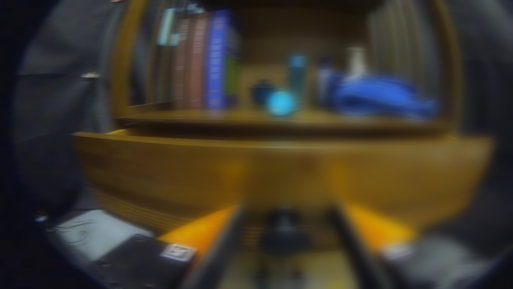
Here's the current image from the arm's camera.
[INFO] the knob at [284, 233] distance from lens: 0.11 meters
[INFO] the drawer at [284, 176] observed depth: 0.14 meters
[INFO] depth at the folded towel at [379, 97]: 0.23 meters
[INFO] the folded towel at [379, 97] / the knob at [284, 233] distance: 0.24 meters
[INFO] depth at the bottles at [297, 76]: 0.42 meters
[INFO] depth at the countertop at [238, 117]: 0.24 meters
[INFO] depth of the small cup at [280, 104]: 0.23 meters
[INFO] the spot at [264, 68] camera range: 0.51 meters
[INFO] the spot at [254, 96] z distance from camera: 0.44 meters
